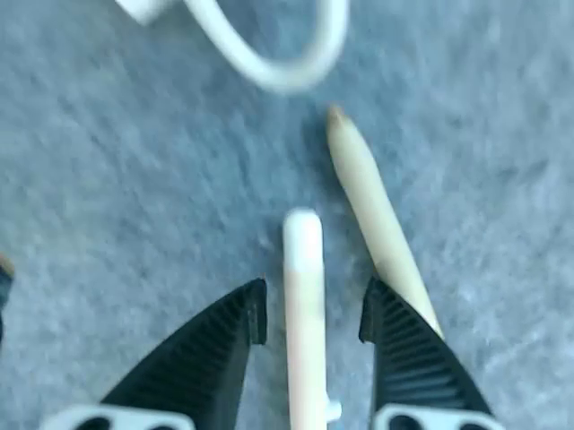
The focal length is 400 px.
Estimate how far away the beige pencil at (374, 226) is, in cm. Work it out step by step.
Actual size ≈ 1.1 cm
Edges: (362, 232), (397, 218)
Apparent size = √((397 - 362)² + (232 - 218)²) = 38 px
Depth = focal length × actual size / apparent size = 400 × 1.1 / 38 = 11.6 cm
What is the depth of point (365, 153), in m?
0.11
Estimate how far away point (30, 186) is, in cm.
11.9
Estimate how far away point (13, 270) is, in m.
0.12
